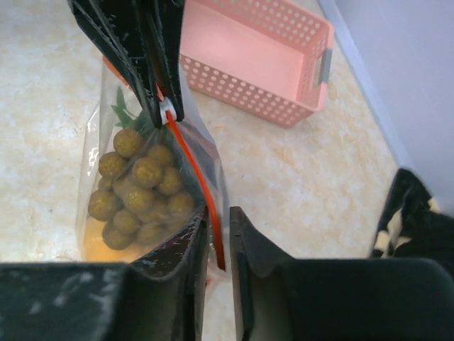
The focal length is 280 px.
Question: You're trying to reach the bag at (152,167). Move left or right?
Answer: left

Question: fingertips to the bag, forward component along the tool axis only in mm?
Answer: 49 millimeters

